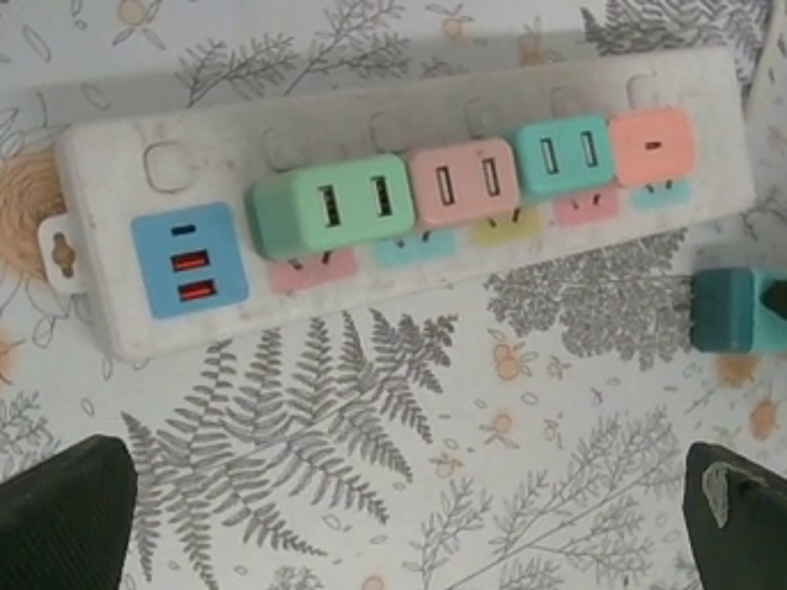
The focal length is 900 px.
> If you faced the camera, which of your ears, right or left, would be farther from the white power strip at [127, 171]?
[a] right
[b] left
b
> If this photo were mirrored left-to-right, would the teal plug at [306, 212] appear on the left or right of the white power strip?
[a] right
[b] left
b
